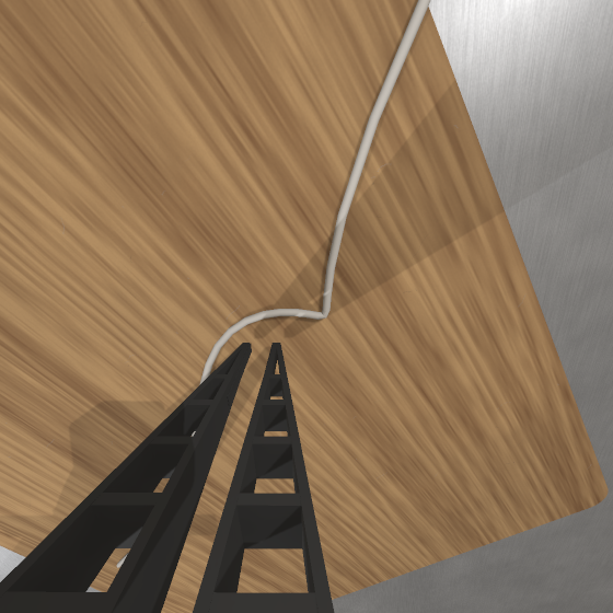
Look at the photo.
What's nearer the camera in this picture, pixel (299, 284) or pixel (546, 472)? pixel (299, 284)
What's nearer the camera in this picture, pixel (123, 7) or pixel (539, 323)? pixel (123, 7)
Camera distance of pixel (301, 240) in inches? 4.3
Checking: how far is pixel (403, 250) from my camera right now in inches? 4.4
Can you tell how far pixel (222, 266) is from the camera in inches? 4.4
